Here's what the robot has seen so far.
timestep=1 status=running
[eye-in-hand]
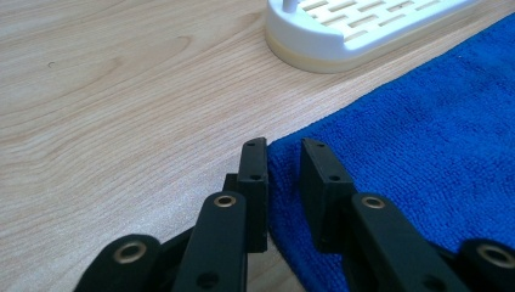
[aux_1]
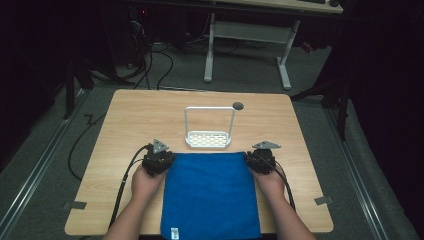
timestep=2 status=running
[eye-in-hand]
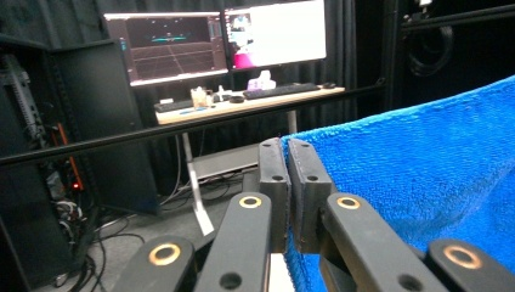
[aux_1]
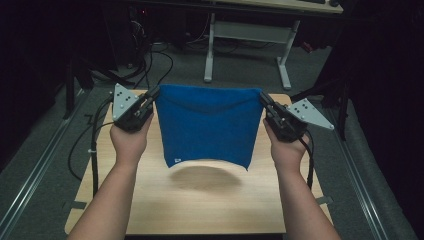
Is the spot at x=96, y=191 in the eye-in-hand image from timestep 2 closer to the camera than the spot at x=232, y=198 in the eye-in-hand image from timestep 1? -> no
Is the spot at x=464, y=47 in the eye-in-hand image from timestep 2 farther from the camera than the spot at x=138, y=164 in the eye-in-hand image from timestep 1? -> yes
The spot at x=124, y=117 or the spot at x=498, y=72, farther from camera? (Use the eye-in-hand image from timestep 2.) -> the spot at x=124, y=117
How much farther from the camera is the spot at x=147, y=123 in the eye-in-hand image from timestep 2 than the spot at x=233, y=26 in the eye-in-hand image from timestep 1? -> 1636 mm
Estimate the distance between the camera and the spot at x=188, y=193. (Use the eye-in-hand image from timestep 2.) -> approx. 2008 mm
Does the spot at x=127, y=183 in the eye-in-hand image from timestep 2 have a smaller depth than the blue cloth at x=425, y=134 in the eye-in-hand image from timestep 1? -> no
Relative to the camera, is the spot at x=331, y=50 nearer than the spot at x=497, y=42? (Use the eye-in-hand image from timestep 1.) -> yes
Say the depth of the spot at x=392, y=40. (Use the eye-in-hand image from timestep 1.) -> approx. 152 mm
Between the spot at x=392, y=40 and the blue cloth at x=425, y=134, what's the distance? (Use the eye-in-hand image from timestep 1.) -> approx. 62 mm
